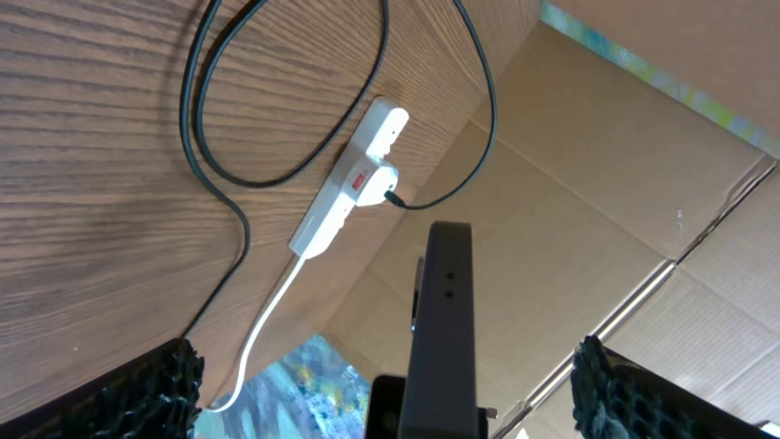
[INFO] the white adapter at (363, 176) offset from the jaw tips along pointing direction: 31.4cm
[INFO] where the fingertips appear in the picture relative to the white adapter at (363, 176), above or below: below
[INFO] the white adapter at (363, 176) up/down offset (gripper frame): down 6.7cm
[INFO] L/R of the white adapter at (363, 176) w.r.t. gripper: left
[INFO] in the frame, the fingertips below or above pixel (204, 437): above
